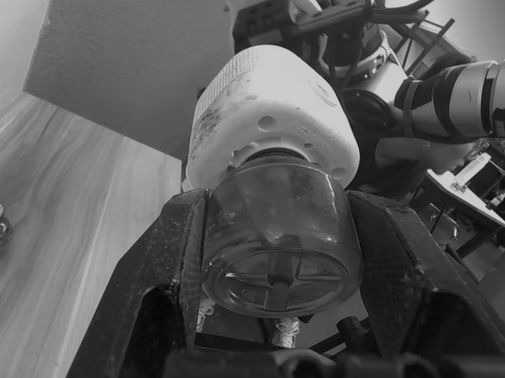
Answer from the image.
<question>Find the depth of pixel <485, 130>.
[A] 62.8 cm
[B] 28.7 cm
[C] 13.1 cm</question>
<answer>[B] 28.7 cm</answer>
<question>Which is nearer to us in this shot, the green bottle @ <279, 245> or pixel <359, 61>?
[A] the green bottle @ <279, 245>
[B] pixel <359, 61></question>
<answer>[A] the green bottle @ <279, 245></answer>
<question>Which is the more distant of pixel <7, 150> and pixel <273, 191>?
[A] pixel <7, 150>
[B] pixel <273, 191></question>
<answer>[A] pixel <7, 150></answer>
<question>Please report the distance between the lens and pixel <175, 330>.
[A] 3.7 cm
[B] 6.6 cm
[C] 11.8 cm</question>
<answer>[B] 6.6 cm</answer>
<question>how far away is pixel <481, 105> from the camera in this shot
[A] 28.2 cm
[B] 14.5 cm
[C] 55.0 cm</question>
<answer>[A] 28.2 cm</answer>
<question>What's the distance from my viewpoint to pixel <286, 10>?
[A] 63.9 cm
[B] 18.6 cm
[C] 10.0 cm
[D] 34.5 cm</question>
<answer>[B] 18.6 cm</answer>
